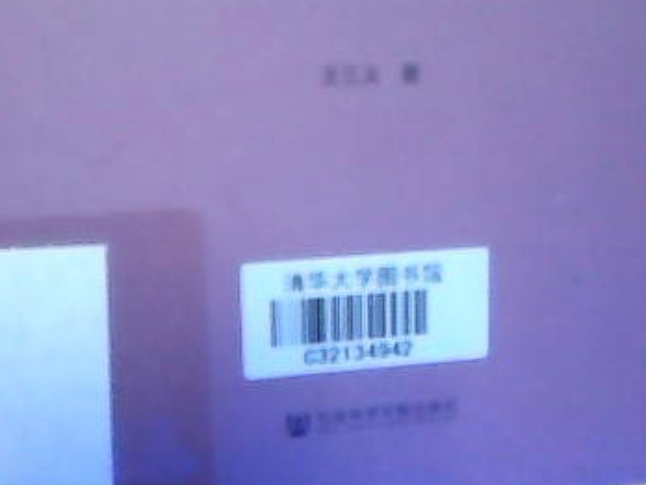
[request] Estimate the distance from the camera to the purple book near (299, 108). (in cm) A rough figure will do. Digits only.
[reply] 13
[request] Work out how far the purple book near (299, 108) is from pixel (496, 58). (in cm) A rough figure will do. Digits only.
[reply] 3
[request] Distance of pixel (164, 145) from the lens? (in cm) A rough figure will do. Digits only.
[reply] 12
[request] Tell me the distance from the viewpoint to pixel (496, 58). (in cm) A rough figure will do. Digits only.
[reply] 13
[request] distance from camera to pixel (166, 415)? (in cm) A rough figure will do. Digits only.
[reply] 13
[request] Determine whether pixel (516, 142) is located at a distance greater than 6 cm from the camera. Reply YES or NO.
[reply] YES
